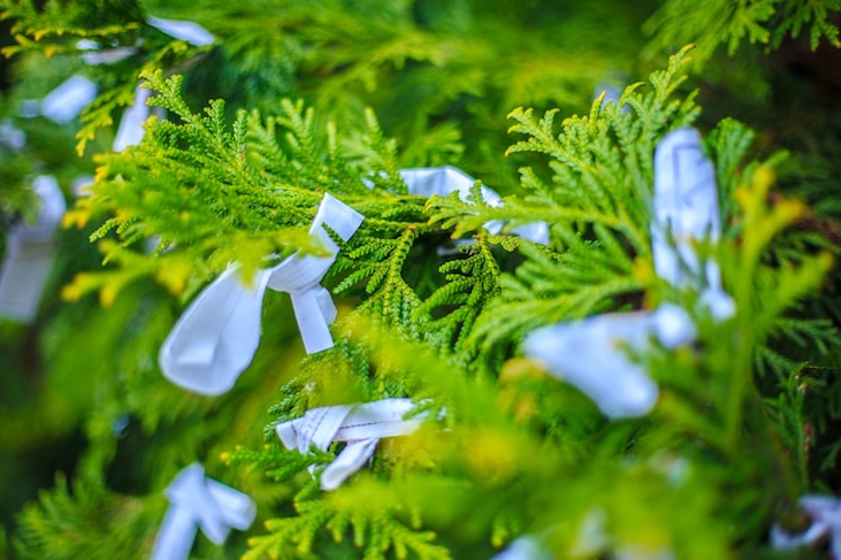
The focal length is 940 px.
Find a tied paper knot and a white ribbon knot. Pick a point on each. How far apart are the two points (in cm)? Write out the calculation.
Tied paper knot: at (239, 310), depth ≈ 33.6 cm
White ribbon knot: at (668, 322), depth ≈ 28.6 cm
Gap in the image plane ≈ 14.0 cm
Depth gap = 33.6 - 28.6 = 5.0 cm
Distance = √(gap in the image plane² + depth gap²) = √(14.0² + 5.0²) = 14.9 cm
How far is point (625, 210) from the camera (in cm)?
35.0
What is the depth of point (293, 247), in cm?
33.9
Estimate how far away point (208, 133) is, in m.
0.391
